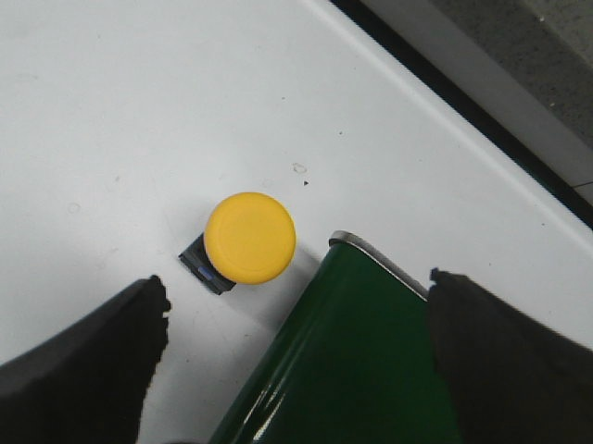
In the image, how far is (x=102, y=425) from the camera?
0.087 m

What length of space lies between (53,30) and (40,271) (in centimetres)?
13.0

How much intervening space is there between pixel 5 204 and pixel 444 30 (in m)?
0.272

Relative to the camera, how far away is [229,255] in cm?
18.0

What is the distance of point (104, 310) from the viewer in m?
0.095

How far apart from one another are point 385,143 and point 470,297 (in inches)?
8.68

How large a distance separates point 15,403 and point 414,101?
30.8 cm

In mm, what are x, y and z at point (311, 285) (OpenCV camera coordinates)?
(7, 38, 206)

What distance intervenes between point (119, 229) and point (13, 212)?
4.9 centimetres

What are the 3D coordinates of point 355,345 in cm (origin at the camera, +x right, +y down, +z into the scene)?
(2.5, 6.2, 19.7)

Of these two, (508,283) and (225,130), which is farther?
(508,283)

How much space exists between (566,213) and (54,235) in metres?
0.354

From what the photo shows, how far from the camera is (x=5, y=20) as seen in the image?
242 millimetres

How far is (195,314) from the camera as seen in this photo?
0.243m

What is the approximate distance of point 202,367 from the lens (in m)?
0.238

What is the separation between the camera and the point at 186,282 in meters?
0.245

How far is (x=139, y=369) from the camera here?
0.102m

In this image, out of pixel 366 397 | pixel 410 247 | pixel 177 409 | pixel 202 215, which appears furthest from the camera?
pixel 410 247

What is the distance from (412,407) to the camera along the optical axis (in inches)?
7.89

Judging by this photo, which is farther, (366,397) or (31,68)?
(31,68)

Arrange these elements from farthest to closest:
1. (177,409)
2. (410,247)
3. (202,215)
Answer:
1. (410,247)
2. (202,215)
3. (177,409)

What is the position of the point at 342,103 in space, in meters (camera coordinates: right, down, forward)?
(0.030, -0.066, 0.305)

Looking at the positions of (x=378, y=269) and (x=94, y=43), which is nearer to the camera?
(x=378, y=269)
